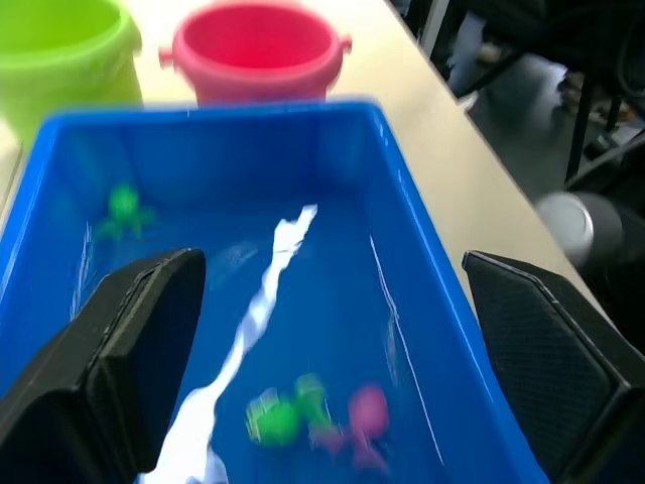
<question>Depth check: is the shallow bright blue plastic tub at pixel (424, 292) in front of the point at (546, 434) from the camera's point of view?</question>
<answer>No</answer>
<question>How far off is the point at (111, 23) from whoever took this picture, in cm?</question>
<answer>28.3</answer>
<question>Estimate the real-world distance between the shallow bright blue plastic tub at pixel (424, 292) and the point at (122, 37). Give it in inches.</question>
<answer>9.3</answer>
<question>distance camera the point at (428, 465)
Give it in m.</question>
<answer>0.175</answer>
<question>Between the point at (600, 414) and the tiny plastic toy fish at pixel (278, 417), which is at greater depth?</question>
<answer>tiny plastic toy fish at pixel (278, 417)</answer>
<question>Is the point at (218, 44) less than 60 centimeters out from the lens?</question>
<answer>Yes</answer>
